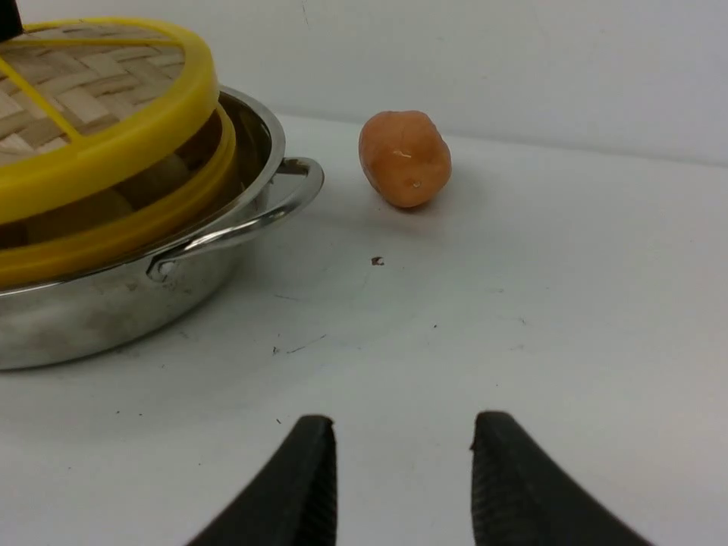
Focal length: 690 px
**Question:** How far is the point @ [35, 174] from where the picture was taken?
**Answer:** About 10.6 inches.

**Question:** Please give distance of the point @ [35, 174] from the spot at [400, 136].
**Answer:** About 8.3 inches.

**Question:** What's the spatial distance between the spot at [352, 289] and the pot @ [73, 326]?
**Answer:** About 5.7 inches.

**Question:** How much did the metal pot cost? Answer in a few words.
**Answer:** I can't tell from a photo.

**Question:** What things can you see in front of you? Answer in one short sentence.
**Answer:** I can see a shiny metal pot, a yellow-rimmed woven steamer in it, a lumpy orange-brown object, and my two dark gripper fingers over a white surface.

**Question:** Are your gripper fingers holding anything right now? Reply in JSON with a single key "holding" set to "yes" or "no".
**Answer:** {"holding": "no"}

**Question:** camera distance: the spot at [400, 136] less than the pot @ [73, 326]? Reply YES or NO.
**Answer:** NO.

